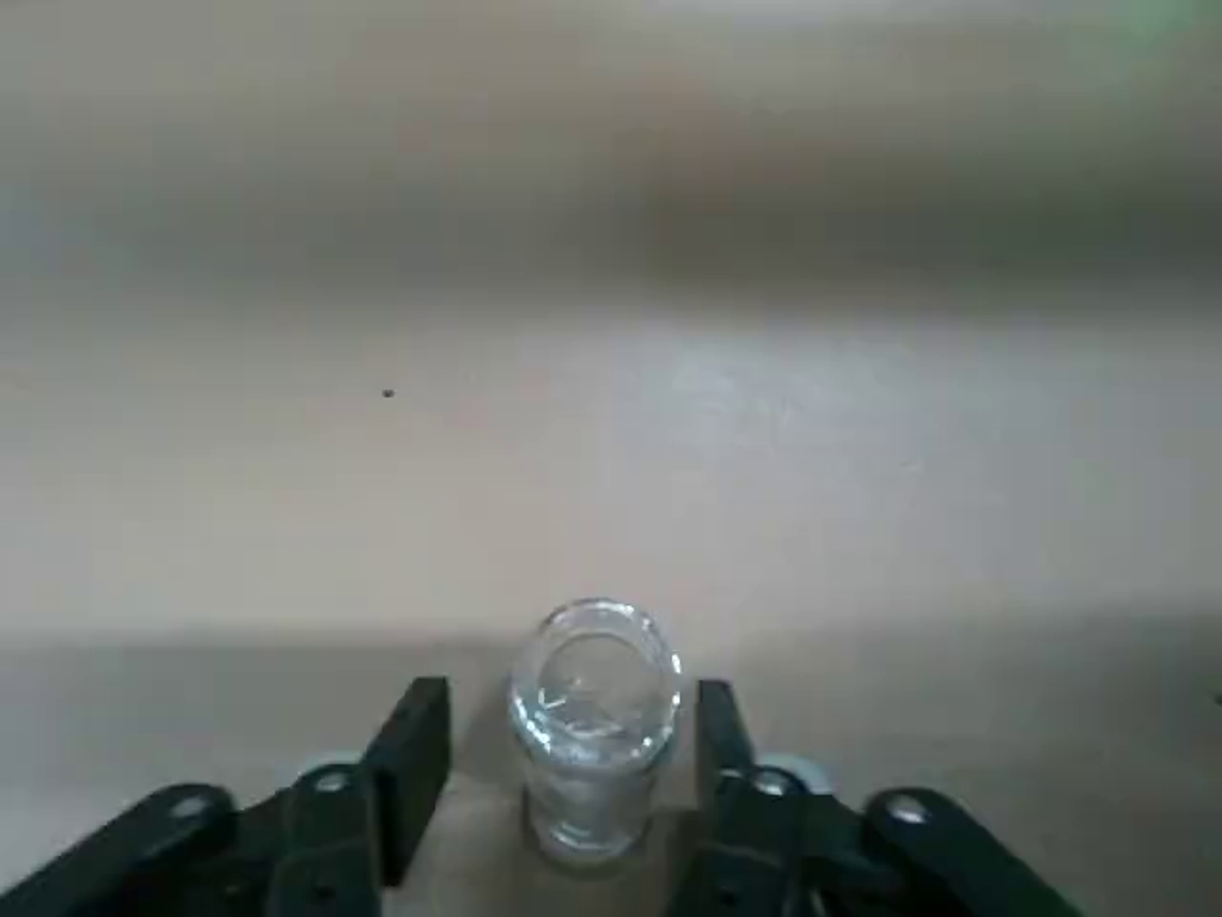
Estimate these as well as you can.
Quick check: width of the sample vial? A rough figure will do. ~3 cm.
